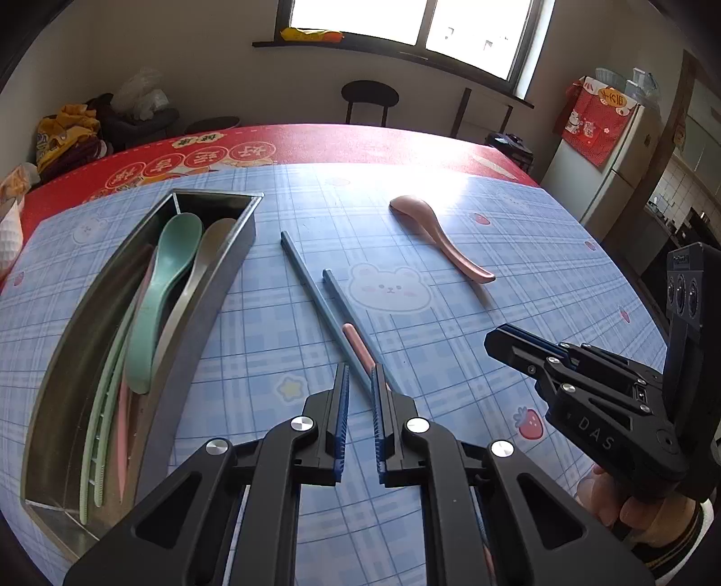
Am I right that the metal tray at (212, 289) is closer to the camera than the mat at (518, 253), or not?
yes
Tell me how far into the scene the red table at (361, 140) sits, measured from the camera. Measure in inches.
17
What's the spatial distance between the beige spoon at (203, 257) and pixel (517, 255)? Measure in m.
0.32
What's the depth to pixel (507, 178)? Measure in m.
0.46
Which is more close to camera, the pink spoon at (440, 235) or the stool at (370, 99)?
pink spoon
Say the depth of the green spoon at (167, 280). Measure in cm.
16
